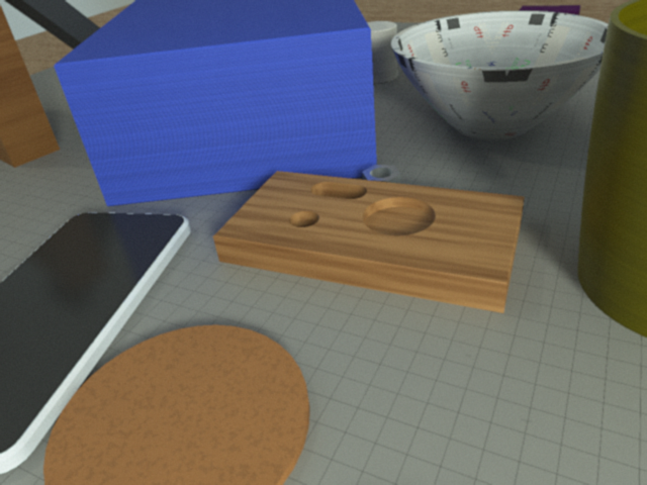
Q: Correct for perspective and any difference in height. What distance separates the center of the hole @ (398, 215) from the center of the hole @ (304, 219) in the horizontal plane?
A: ~45 mm
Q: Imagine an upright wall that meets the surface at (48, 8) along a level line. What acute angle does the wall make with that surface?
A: ~0 degrees
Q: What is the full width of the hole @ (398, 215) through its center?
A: ~34 mm
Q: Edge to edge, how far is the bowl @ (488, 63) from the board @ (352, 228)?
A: ~66 mm
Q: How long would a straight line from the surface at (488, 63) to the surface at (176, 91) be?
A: ~228 mm
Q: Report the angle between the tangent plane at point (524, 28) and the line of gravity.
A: ~27 degrees
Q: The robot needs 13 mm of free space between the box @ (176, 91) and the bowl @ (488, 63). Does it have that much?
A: Yes
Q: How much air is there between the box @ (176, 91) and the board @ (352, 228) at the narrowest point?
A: ~8 mm
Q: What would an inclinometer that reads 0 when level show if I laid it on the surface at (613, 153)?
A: ~87 degrees
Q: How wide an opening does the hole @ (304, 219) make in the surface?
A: ~15 mm
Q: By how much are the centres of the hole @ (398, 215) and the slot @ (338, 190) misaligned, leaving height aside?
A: ~40 mm
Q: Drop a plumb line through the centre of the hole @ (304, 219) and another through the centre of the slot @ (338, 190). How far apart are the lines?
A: ~31 mm
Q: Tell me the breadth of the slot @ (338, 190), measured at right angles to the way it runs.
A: ~15 mm
